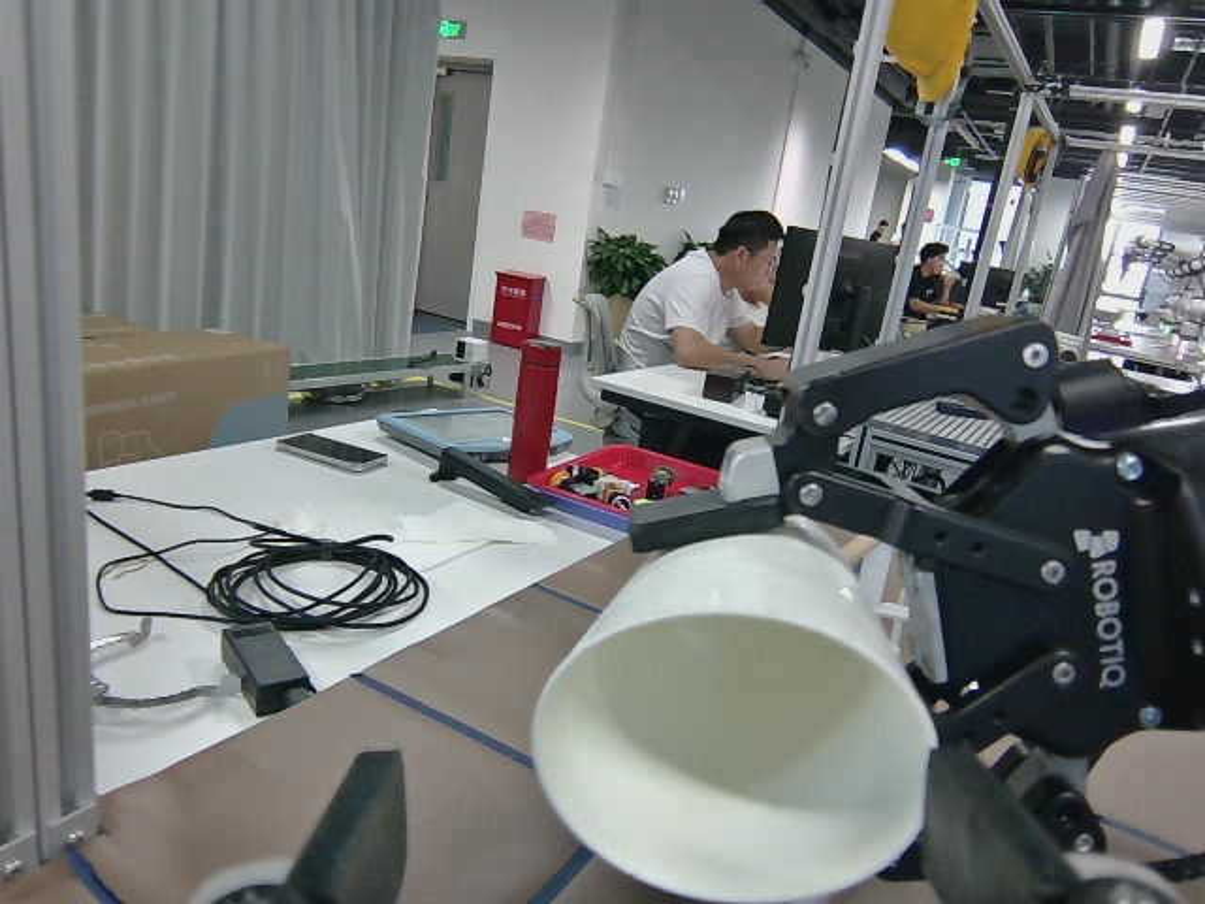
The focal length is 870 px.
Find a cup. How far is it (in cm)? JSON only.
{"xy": [735, 735], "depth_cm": 20.0}
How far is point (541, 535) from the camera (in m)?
1.195
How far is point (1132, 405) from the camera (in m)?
0.220
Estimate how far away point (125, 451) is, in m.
2.680
